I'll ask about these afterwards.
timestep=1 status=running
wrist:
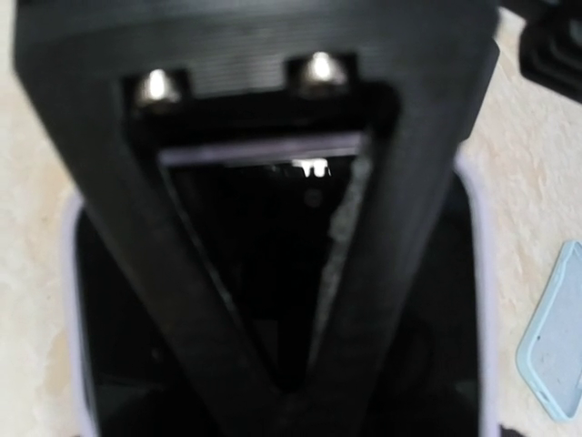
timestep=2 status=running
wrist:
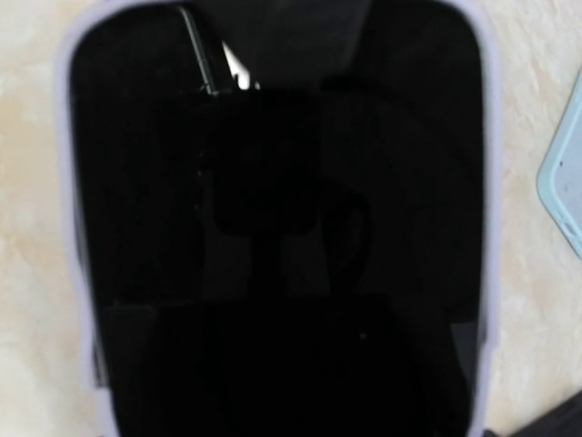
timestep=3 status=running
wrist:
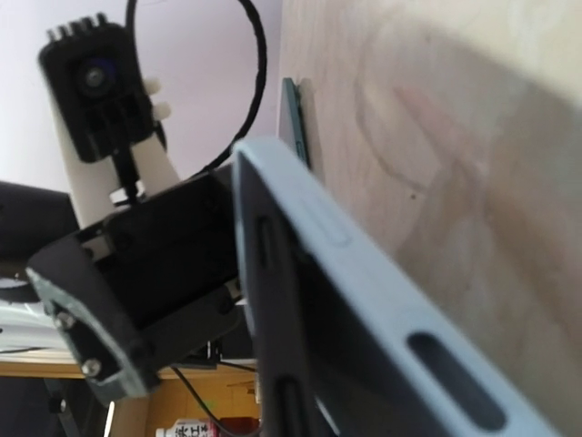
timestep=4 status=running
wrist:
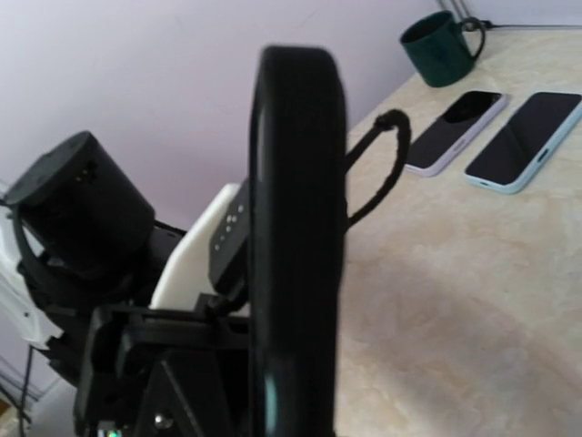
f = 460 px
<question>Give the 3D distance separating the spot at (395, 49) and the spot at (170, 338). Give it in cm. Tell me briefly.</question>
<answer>About 73.2cm, straight-line.</answer>
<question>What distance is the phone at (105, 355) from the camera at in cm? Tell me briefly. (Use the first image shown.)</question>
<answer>I'd estimate 7.8cm.</answer>
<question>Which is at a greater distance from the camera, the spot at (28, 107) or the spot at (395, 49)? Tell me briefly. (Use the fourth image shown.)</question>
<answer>The spot at (395, 49) lies farther out.</answer>
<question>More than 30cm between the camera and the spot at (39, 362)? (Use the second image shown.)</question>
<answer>No.</answer>
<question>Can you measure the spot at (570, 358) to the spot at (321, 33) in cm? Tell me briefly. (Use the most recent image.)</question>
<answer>I'd say 60.5cm.</answer>
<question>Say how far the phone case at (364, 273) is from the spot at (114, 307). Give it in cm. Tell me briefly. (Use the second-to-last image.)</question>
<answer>The distance is about 8.3cm.</answer>
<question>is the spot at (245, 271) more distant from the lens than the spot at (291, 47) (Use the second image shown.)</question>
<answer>Yes.</answer>
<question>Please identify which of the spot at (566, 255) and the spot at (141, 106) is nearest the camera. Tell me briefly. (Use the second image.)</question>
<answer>The spot at (141, 106), by the look of it.</answer>
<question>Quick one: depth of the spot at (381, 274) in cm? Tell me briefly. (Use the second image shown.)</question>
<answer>The depth is 8.6cm.</answer>
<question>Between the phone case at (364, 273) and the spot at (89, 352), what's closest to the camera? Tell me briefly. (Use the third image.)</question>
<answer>The phone case at (364, 273) is closer.</answer>
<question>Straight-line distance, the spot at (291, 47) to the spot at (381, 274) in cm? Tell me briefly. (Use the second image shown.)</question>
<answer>About 4.4cm.</answer>
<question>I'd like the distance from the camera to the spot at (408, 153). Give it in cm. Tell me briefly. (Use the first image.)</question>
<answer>About 6.1cm from the camera.</answer>
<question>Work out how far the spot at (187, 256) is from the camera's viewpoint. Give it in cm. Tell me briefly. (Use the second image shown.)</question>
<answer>It's about 8.6cm away.</answer>
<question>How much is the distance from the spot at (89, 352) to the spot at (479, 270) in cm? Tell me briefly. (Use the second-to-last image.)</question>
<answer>approx 14.3cm</answer>
